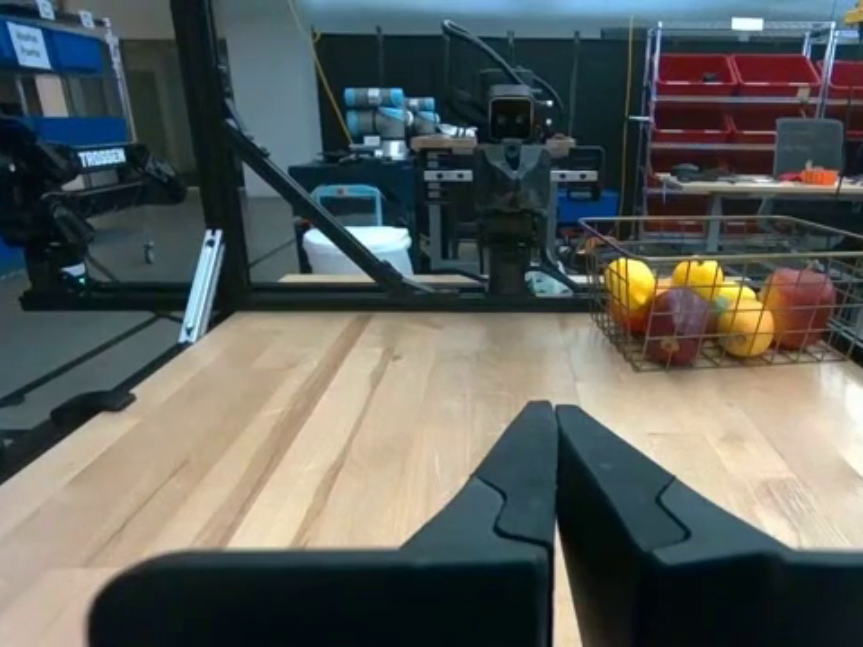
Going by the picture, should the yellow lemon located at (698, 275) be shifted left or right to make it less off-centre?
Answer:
left
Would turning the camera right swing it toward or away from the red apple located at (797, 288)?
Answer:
toward
